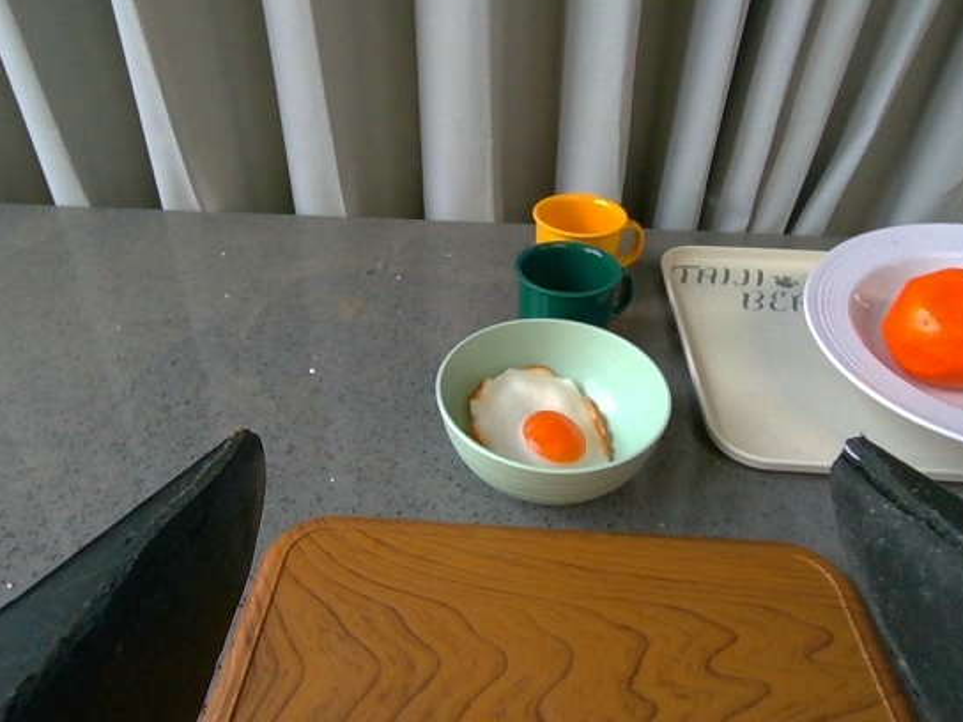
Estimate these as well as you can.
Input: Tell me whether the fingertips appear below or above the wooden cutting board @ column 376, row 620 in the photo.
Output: In the photo, the fingertips are above the wooden cutting board @ column 376, row 620.
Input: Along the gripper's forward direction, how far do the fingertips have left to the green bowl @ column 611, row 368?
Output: 286 mm forward.
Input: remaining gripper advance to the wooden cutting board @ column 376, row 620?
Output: Around 130 mm to go.
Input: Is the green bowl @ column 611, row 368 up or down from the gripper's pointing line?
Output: You'd move down.
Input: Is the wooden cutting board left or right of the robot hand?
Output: I'd say left.
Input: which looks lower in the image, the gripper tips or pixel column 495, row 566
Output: In the image, pixel column 495, row 566 appears lower than the gripper tips.
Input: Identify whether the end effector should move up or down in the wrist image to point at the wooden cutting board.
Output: Down, as the camera sees it.
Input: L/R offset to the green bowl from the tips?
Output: Best guess: 75 mm right.
